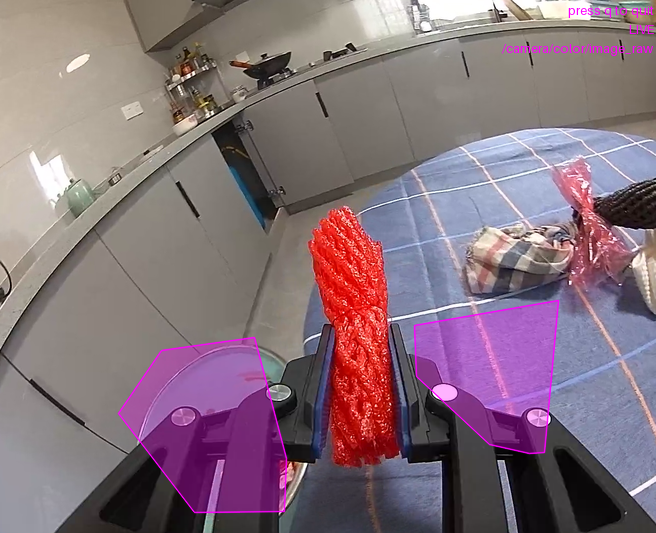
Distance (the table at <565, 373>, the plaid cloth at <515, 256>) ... 10.2 cm
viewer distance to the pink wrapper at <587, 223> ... 18.1 cm
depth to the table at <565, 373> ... 15.3 cm
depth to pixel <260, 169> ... 180.4 cm
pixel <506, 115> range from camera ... 146.7 cm
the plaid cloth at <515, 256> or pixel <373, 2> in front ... the plaid cloth at <515, 256>
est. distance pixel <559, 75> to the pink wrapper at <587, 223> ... 192.8 cm
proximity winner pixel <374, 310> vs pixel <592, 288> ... pixel <374, 310>
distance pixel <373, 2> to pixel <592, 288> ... 225.4 cm
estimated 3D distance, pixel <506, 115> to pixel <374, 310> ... 191.3 cm
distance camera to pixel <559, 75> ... 122.7 cm
